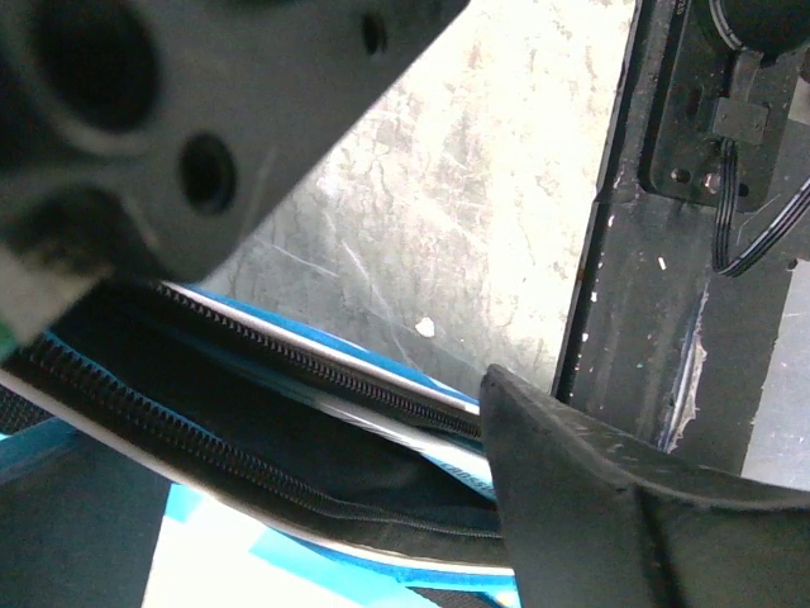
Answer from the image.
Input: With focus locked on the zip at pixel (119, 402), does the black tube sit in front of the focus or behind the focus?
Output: Behind the focus.
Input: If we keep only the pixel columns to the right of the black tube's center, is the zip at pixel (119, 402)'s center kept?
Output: No.
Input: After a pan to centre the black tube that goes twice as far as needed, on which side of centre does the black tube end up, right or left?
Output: Left.
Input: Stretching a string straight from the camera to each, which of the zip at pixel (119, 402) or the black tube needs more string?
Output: The black tube.
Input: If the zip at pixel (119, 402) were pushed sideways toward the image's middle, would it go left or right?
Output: Right.
